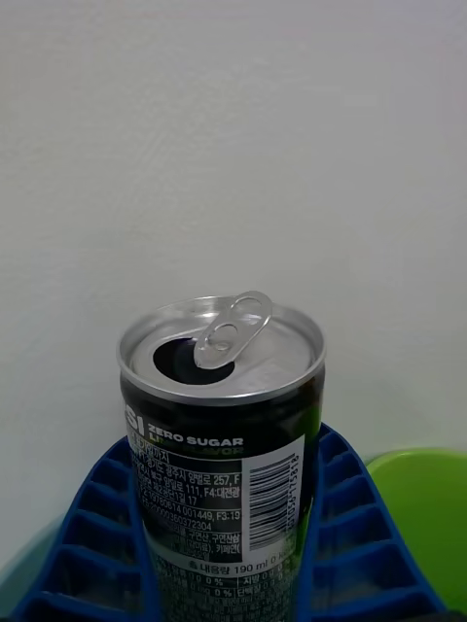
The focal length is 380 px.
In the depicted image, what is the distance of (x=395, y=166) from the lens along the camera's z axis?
167 millimetres

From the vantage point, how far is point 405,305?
0.20m

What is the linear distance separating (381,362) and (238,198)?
0.12 metres

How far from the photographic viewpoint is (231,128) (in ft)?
0.48

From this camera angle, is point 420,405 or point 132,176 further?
point 420,405

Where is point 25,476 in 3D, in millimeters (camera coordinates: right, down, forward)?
(-106, 84, 195)

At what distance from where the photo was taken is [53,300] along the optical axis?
0.16 meters

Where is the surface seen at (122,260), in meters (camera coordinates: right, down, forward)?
(-0.046, -0.022, 0.160)

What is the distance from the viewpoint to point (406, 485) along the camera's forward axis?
0.810 ft

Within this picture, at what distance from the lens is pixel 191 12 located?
5.21 inches

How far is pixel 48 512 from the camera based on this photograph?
20.7cm

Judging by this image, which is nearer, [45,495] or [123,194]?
[123,194]

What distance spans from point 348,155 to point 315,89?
2.9 centimetres

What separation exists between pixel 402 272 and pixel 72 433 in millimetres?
183

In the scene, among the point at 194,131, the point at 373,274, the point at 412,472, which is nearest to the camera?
the point at 194,131

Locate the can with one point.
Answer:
[225,447]

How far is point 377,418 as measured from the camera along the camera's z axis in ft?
0.76

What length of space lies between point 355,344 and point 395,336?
24 mm
